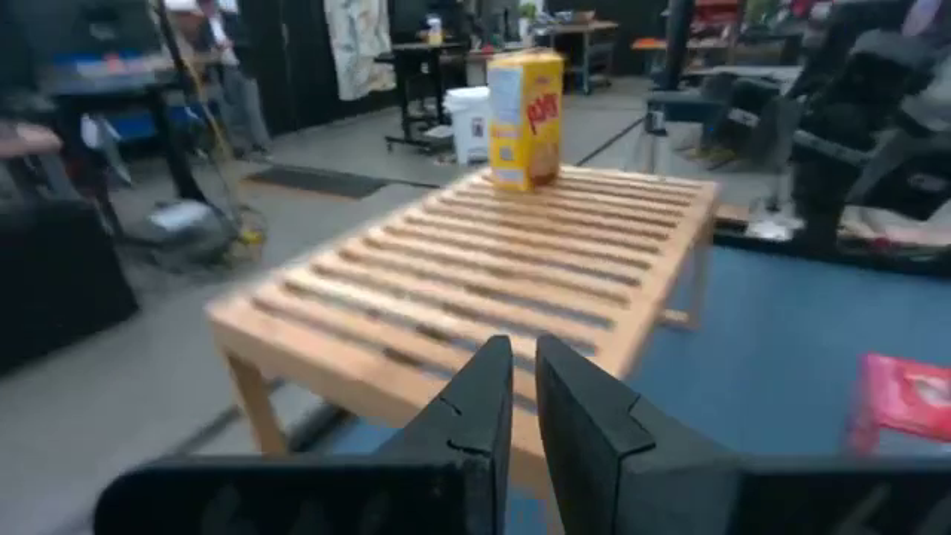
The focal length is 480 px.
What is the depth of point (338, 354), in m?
0.26
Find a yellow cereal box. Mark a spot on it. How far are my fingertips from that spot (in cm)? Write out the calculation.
Where the fingertips would meet: at (524, 356), depth ≈ 11.0 cm
Yellow cereal box: at (526, 72), depth ≈ 42.9 cm
Ahead = object depth − fingertip depth = 42.9 − 11.0 = 31.9 cm
Right of the fingertips ≈ 3.2 cm
Down from the fingertips ≈ -19.8 cm
Total distance = √(ahead² + right² + down²) = √(31.9² + 3.2² + (-19.8)²) = 37.7 cm
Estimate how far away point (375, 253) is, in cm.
37.5
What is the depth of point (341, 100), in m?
5.80
